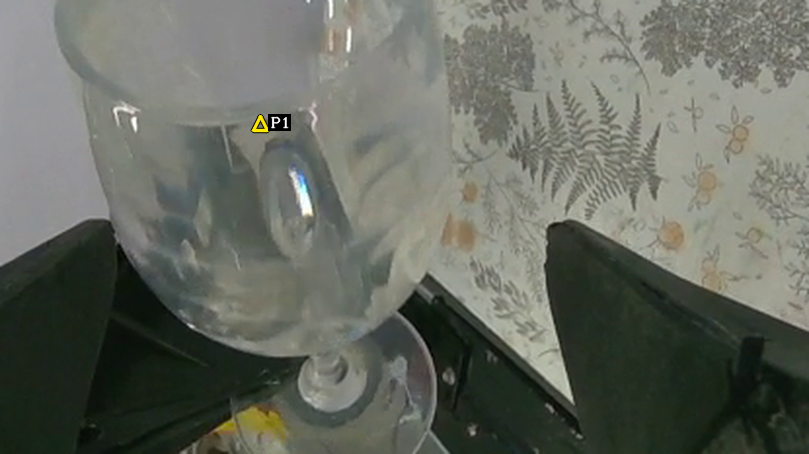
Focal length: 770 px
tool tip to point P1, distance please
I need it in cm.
4.2 cm from the fingertips.
